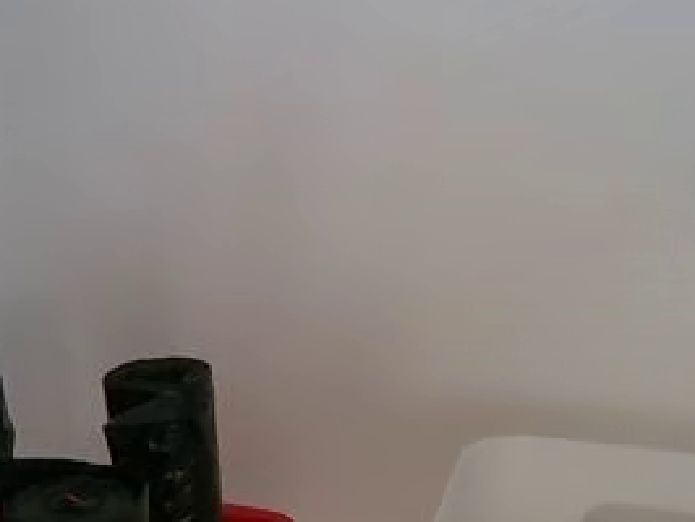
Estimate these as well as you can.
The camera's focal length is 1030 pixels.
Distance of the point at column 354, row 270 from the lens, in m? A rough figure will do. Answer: 0.56 meters
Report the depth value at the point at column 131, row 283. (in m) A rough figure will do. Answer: 0.60 meters
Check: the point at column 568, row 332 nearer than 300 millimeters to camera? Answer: no
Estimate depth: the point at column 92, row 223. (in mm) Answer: 590 millimeters
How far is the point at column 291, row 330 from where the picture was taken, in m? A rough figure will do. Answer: 0.58 meters
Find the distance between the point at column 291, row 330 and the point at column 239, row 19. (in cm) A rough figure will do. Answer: 17 centimeters
